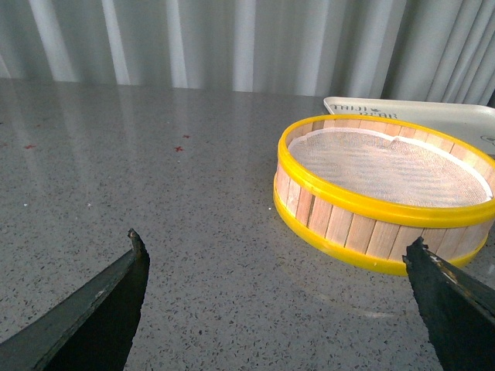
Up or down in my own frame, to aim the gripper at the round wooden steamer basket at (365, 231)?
down
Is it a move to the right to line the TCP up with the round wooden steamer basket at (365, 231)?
yes
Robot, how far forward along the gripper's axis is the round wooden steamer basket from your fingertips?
0.12 m
